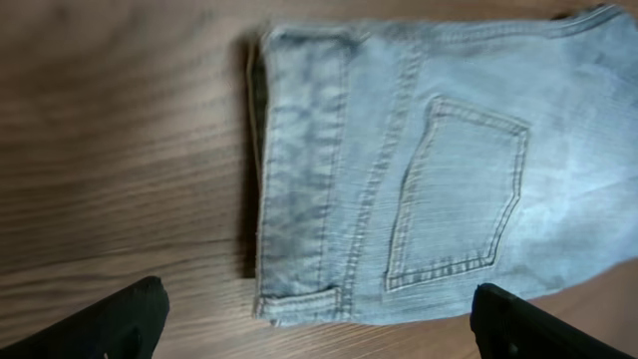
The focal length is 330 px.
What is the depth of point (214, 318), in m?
0.202
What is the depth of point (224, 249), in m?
0.195
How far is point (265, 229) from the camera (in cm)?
18.6
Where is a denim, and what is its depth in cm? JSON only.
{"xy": [449, 153], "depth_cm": 23.7}
